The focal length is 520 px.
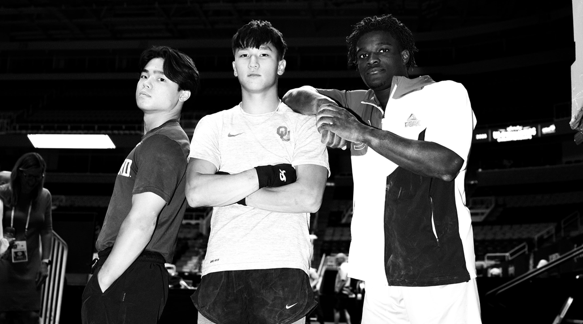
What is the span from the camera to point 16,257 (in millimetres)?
3956

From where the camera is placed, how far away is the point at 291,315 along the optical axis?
1.82 m

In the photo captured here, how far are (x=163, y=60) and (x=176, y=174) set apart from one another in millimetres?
577

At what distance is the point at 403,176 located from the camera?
81.7 inches

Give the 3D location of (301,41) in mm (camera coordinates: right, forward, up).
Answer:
(526, 26889, 6190)

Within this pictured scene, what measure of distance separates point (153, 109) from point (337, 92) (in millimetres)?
875

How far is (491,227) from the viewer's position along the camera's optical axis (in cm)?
2489

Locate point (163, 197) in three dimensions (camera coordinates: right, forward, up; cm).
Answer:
(-49, 200, -14)

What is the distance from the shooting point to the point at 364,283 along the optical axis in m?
2.15

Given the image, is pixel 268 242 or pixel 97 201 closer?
pixel 268 242

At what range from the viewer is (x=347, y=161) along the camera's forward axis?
2781 centimetres

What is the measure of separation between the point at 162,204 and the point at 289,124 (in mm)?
605

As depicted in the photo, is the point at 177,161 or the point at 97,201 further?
the point at 97,201

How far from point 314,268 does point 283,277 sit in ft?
64.6

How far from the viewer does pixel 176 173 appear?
2.09 m

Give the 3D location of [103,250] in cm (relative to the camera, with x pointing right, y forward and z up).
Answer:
(-74, 205, -35)

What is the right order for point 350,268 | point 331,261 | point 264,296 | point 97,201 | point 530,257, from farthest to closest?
point 97,201 → point 331,261 → point 530,257 → point 350,268 → point 264,296

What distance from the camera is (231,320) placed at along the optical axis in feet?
6.02

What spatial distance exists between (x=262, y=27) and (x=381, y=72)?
1.84ft

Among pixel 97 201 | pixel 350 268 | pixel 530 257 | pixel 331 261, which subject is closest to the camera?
pixel 350 268

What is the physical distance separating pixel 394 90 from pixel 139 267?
1266 mm

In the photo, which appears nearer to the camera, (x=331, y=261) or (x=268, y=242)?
(x=268, y=242)

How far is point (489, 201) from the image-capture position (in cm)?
2599
